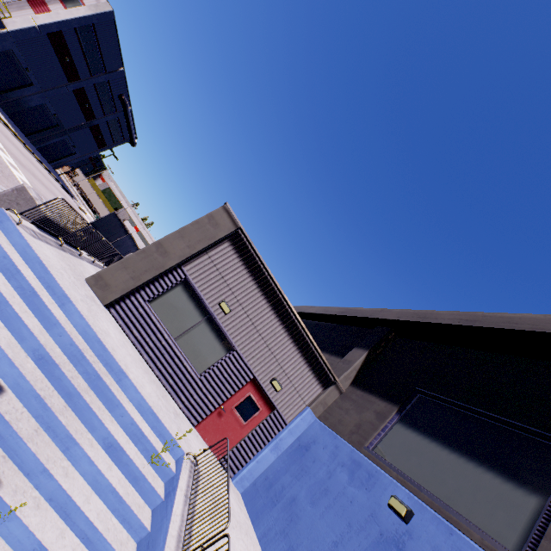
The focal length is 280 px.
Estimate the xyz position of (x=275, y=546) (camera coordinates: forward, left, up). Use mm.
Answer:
(7004, 11, -6884)

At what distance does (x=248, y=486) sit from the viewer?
9.25m

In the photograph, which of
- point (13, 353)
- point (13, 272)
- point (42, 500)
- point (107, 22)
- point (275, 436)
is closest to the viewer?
point (42, 500)

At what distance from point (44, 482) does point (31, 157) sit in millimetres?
39827

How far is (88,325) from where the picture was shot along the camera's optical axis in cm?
593

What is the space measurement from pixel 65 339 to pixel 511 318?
444 inches

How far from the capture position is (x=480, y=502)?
5.62 m

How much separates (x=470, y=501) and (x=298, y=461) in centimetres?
487

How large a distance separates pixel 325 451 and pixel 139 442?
5.80m

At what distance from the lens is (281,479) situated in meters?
8.75

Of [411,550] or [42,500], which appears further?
[411,550]

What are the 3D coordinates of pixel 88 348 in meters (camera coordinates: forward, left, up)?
(5.82, 3.95, -1.54)

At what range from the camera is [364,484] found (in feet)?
23.4

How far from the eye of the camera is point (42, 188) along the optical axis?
24.3 meters

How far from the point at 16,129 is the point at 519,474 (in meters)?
50.0

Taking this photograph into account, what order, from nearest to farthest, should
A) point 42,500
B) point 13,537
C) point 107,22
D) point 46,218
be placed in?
point 13,537, point 42,500, point 46,218, point 107,22

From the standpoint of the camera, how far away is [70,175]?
229ft

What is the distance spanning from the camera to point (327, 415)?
402 inches

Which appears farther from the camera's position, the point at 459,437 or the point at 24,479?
the point at 459,437

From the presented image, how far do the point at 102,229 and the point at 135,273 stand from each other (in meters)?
27.1

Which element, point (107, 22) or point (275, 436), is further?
point (107, 22)

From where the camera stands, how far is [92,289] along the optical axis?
8141 millimetres

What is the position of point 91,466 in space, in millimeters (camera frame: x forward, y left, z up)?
(4516, 3013, -3126)
